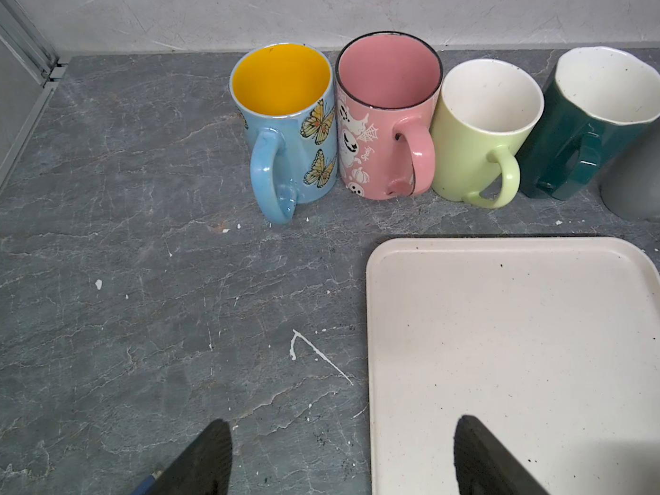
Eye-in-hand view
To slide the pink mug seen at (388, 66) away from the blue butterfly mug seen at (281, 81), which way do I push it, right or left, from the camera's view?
right
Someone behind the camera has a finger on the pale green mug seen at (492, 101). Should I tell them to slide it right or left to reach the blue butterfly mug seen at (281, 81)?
left
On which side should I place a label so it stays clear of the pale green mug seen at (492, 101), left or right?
left
